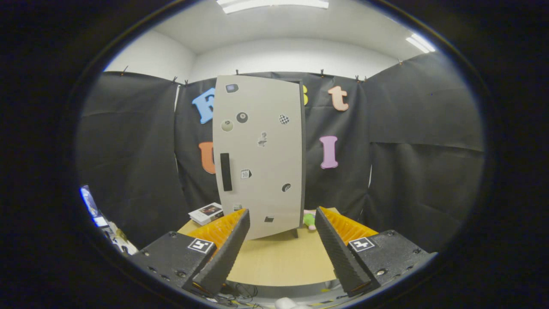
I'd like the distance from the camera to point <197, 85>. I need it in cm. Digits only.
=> 98.5
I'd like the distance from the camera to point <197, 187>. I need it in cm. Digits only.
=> 112.1
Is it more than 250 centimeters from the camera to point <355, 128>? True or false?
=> False
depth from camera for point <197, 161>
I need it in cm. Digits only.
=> 107.6
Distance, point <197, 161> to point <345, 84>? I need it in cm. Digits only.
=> 154.5
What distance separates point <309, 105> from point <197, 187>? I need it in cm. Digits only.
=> 126.9
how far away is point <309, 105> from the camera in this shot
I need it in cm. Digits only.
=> 102.2
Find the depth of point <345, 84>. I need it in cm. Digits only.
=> 100.3
